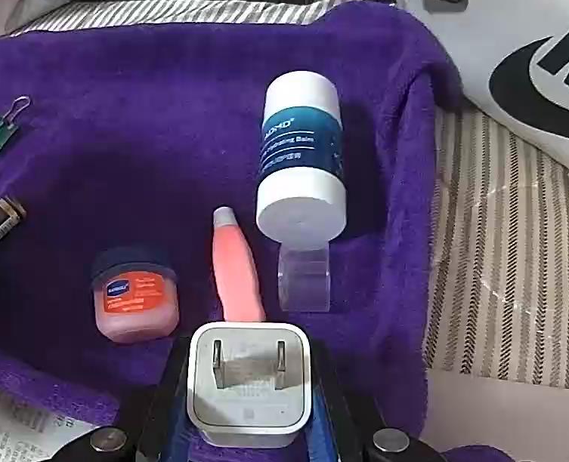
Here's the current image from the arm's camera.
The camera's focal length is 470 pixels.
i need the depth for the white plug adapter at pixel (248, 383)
10.0 centimetres, roughly.
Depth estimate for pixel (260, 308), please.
17.4 centimetres, roughly.
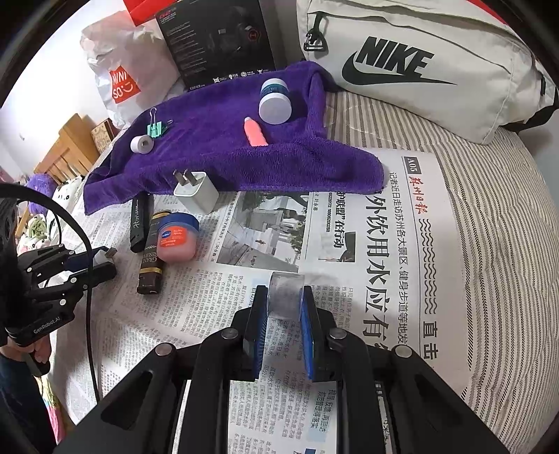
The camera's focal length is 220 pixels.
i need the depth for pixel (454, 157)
16.3 centimetres, roughly.
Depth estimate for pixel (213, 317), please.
13.0 centimetres, roughly.
